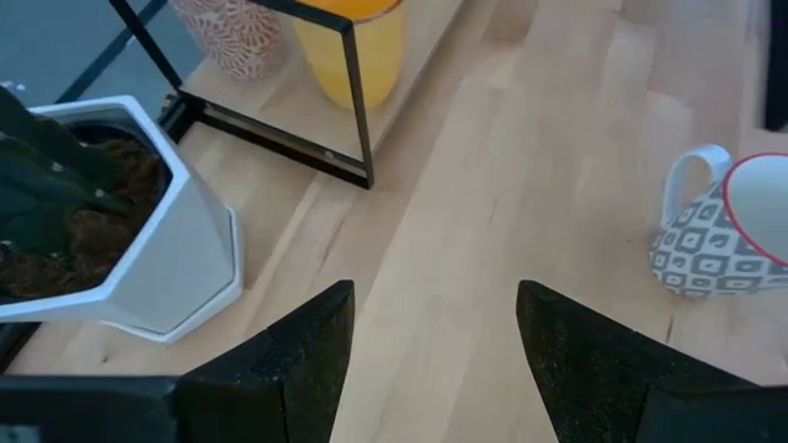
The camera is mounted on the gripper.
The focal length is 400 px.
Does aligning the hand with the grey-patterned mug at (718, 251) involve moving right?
yes
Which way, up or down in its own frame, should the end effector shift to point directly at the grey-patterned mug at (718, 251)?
It's down.
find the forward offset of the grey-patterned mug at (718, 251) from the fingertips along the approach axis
Around 14.8 cm forward.
